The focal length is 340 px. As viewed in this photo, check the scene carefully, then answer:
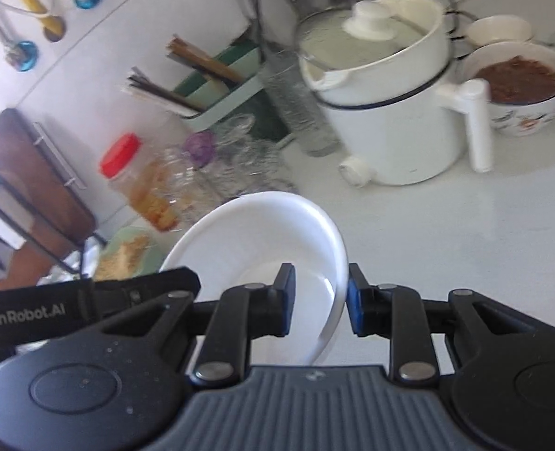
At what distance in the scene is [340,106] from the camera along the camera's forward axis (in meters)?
0.330

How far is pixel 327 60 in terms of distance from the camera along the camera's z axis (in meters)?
0.296

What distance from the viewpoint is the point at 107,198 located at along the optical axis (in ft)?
2.097

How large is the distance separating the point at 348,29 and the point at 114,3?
1.302 feet

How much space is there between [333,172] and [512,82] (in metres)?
0.275

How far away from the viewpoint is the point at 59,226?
0.558 m

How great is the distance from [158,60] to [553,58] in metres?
0.599

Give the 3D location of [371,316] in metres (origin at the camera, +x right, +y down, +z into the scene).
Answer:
(0.027, 0.027, 0.095)

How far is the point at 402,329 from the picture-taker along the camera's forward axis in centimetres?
7.2

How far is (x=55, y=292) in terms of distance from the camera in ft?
0.370

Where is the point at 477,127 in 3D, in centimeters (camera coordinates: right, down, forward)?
(19.2, -9.1, 28.1)

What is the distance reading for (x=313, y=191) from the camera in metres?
0.472

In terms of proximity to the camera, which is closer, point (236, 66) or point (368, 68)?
point (368, 68)

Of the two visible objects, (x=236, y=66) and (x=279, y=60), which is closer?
(x=279, y=60)

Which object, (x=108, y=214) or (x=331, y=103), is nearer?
(x=331, y=103)

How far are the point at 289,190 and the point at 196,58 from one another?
24.2cm

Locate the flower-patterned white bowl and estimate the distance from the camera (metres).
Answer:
[530,109], 0.274 metres

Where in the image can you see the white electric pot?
(400, 120)

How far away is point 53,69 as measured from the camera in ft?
1.502
